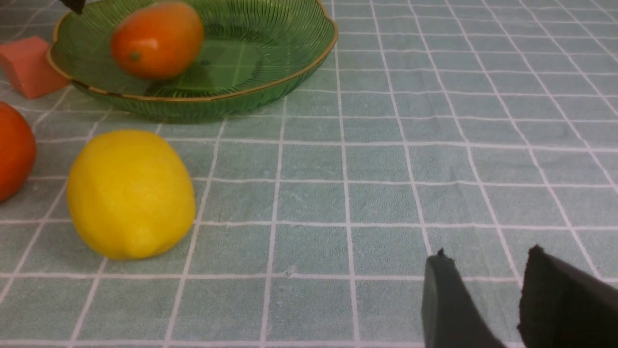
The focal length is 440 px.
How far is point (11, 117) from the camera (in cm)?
28.0
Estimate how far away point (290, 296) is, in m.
0.244
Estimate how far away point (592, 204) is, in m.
0.302
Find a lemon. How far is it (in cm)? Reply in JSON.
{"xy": [129, 185], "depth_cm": 23.2}
